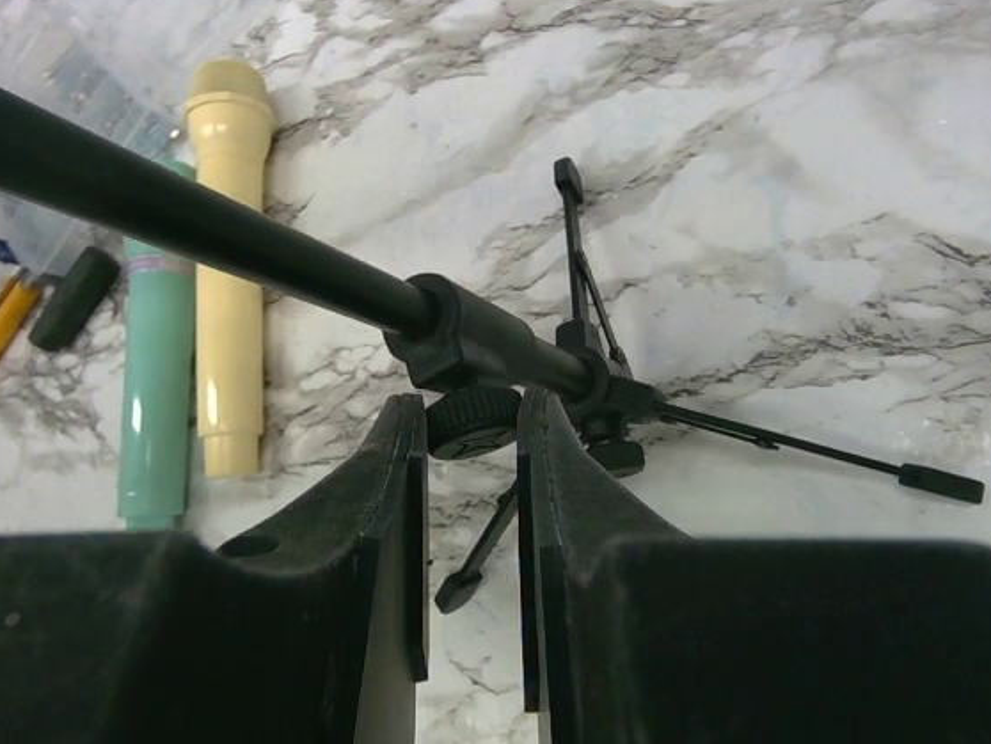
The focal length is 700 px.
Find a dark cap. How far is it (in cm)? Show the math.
Position in the image: (71, 297)
Edge pixels: (39, 349), (108, 252)
Apparent span = sqrt((108 - 39)**2 + (349 - 252)**2) = 119 px
Physical span ~ 7.7 cm
Depth = focal length * physical span / apparent span = 700 * 7.7 / 119 = 45.3 cm
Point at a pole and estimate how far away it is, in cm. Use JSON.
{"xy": [205, 217], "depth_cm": 9.7}
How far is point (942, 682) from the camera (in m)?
0.03
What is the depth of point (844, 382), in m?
0.25
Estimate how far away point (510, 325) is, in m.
0.16
